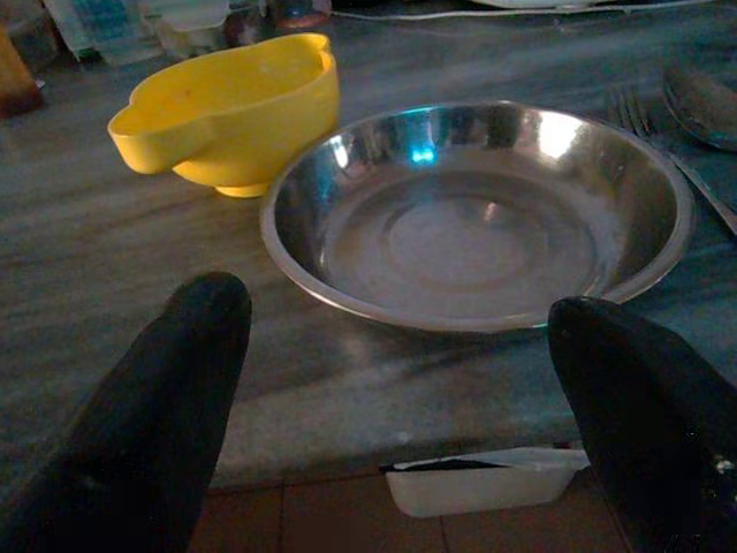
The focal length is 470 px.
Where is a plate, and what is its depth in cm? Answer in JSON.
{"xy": [471, 219], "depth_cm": 21.2}
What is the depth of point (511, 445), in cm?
13.5
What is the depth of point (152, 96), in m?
0.24
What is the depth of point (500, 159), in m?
0.23
